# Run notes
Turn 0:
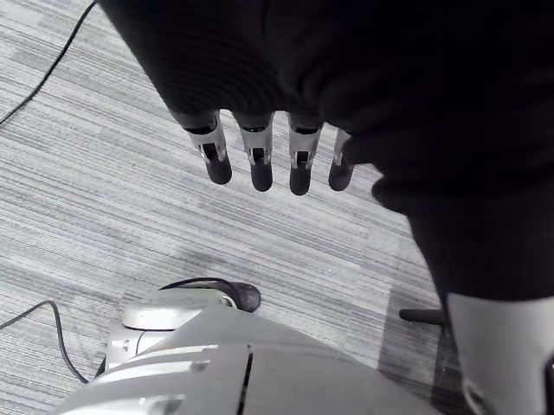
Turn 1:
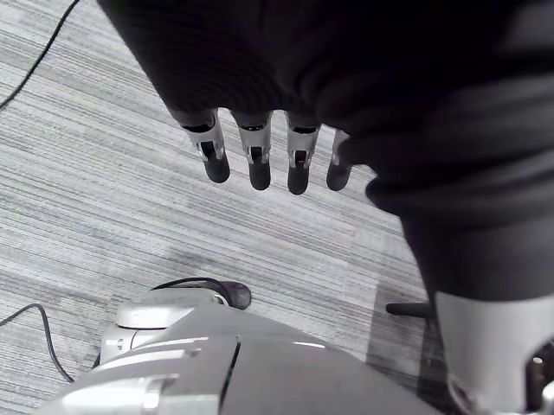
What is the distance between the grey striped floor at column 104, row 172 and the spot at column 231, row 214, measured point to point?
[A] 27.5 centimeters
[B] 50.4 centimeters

A

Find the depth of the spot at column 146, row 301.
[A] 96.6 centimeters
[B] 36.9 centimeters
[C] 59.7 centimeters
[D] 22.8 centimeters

D

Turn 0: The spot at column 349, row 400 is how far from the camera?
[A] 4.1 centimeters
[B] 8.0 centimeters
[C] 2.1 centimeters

B

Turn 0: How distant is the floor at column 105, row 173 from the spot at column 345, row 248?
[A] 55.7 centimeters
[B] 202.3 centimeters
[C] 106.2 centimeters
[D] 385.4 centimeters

A

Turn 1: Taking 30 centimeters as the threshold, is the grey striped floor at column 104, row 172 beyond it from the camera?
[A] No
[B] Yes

B

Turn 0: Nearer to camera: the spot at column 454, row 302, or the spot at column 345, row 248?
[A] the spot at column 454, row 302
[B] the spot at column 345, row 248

A

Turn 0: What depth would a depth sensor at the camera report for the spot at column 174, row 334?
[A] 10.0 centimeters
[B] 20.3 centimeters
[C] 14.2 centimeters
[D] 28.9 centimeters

C

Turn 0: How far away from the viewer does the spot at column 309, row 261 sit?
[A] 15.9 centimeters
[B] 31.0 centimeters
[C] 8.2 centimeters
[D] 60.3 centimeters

D

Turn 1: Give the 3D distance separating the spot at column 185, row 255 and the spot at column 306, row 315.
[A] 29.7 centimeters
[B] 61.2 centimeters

A

